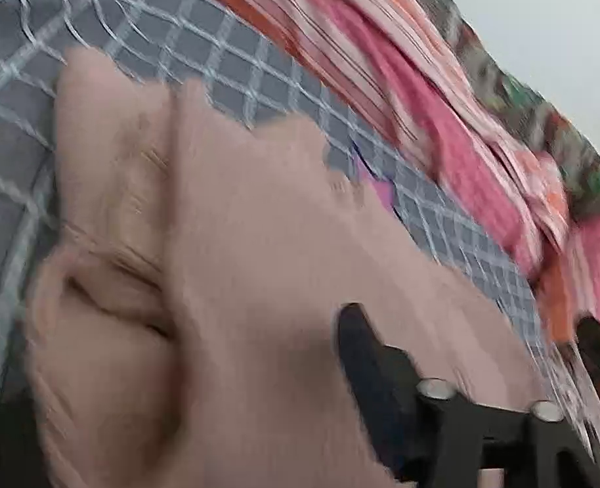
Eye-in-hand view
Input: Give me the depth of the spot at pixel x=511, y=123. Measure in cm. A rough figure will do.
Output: 67 centimetres
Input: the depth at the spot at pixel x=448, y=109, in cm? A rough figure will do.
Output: 50 centimetres
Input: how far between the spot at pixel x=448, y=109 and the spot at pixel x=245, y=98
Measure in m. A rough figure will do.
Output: 0.31 metres
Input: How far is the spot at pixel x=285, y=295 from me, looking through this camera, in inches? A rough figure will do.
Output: 5 inches
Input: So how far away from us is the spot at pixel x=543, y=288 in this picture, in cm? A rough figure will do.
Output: 66 centimetres
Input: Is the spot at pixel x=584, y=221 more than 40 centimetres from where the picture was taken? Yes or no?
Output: Yes
